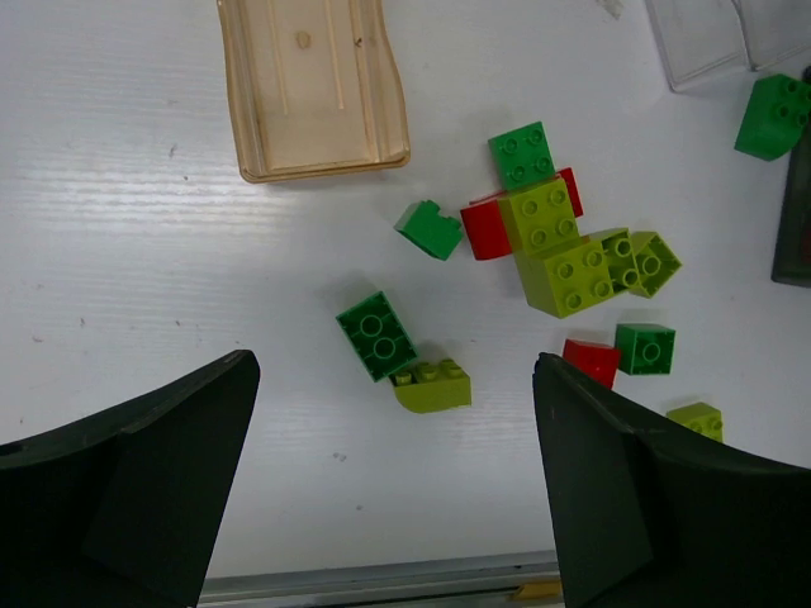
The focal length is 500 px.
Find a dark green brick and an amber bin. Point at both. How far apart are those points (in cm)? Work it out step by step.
Dark green brick: pixel (375, 336), depth ~ 30.0 cm
Amber bin: pixel (311, 88), depth ~ 28.5 cm
Difference across the image ~ 14.8 cm
Depth difference = 30.0 - 28.5 = 1.5 cm
Straight-line distance = sqrt(difference across the image**2 + depth difference**2) = sqrt(14.8**2 + 1.5**2) = 14.9 cm
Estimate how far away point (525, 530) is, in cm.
36.7
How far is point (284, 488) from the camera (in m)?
0.325
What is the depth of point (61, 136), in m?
0.265
